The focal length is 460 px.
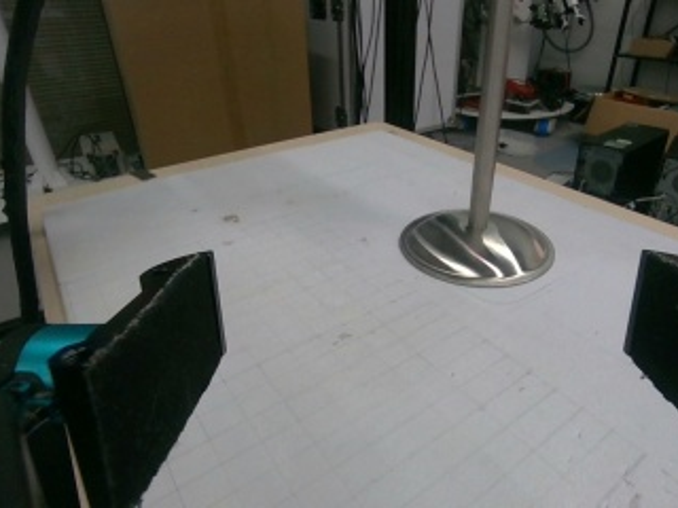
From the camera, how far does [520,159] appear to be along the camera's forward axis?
2.502 m

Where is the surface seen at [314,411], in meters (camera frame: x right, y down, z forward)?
(-0.014, 0.096, 0.283)

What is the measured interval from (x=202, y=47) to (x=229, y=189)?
162.5cm

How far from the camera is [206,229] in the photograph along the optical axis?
0.501m

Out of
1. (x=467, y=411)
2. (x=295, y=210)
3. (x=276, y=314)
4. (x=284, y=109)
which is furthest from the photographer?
(x=284, y=109)

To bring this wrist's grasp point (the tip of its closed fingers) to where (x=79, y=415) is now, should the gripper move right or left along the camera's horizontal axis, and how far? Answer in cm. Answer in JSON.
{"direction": "left", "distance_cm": 4.9}

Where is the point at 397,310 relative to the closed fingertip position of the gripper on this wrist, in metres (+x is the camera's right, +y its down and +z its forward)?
(0.029, 0.038, 0.251)

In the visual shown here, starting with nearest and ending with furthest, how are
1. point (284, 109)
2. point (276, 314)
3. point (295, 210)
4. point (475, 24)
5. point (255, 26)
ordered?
1. point (276, 314)
2. point (295, 210)
3. point (255, 26)
4. point (284, 109)
5. point (475, 24)

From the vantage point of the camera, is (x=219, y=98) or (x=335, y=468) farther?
(x=219, y=98)

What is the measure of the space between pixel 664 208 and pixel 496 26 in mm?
1587

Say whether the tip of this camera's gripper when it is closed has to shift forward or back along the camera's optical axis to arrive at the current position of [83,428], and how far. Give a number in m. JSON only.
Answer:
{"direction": "back", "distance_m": 0.052}

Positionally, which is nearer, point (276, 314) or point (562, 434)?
point (562, 434)

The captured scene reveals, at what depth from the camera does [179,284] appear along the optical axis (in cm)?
8.1

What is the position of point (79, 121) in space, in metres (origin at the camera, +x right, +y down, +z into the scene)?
(-1.278, -0.655, 2.369)

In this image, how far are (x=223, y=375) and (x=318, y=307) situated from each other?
9.3 cm

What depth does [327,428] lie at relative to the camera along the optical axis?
10.66 inches

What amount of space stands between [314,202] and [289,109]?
5.927 feet

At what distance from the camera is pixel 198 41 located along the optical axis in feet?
6.355

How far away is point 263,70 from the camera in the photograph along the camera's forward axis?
210.1cm

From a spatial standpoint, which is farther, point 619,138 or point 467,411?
point 619,138

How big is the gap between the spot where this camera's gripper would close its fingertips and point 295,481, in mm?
179

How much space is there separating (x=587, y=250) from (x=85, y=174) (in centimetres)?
238.7

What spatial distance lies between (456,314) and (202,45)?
1.954 metres

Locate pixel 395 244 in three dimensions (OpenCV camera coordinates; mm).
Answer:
(56, -9, 453)

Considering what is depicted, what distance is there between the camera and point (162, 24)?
186.1cm

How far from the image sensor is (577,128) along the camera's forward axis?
295.4 cm

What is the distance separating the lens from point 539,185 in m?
0.564
